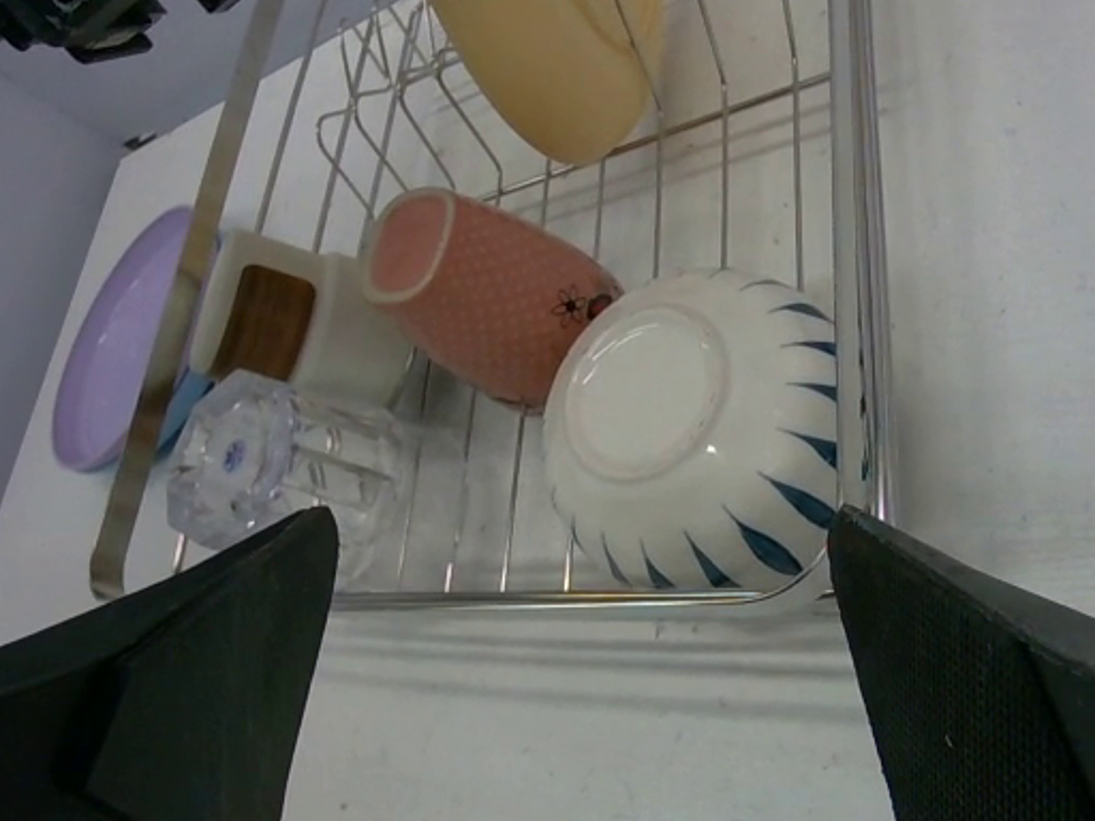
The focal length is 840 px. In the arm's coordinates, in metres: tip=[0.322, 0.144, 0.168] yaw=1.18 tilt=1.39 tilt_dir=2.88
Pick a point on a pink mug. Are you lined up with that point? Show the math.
Pink mug: pixel (484, 289)
Where the gripper would land if lowered vertically: (871, 647)
Error right in the image ≈ -0.076 m
Error up in the image ≈ 0.108 m
Image right, in the arm's axes = (cos(yaw), sin(yaw)) = (cos(1.18), sin(1.18)) = (0.381, 0.925)
Image up, in the arm's axes = (-sin(yaw), cos(yaw)) = (-0.925, 0.381)
Move = error right × image right + error up × image up = -0.076 × (0.381, 0.925) + 0.108 × (-0.925, 0.381) = (-0.129, -0.029) m
Target = tip + move = (0.322, 0.144) + (-0.129, -0.029) = (0.193, 0.115) m
Distance to move = √((-0.129)² + (-0.029)²) = 0.132 m
Lined up (within 0.02 m)? 0.132 ≥ 0.02, so no
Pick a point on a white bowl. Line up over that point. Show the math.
White bowl: pixel (691, 405)
Where the gripper would land if lowered vertically: (871, 647)
Error right in the image ≈ -0.014 m
Error up in the image ≈ 0.055 m
Image right, in the arm's axes = (cos(yaw), sin(yaw)) = (cos(1.18), sin(1.18)) = (0.381, 0.925)
Image up, in the arm's axes = (-sin(yaw), cos(yaw)) = (-0.925, 0.381)
Move = error right × image right + error up × image up = -0.014 × (0.381, 0.925) + 0.055 × (-0.925, 0.381) = (-0.056, 0.008) m
Target = tip + move = (0.322, 0.144) + (-0.056, 0.008) = (0.266, 0.152) m
Distance to move = √((-0.056)² + 0.008²) = 0.057 m
Lined up already (within 0.02 m)? 0.057 ≥ 0.02, so no
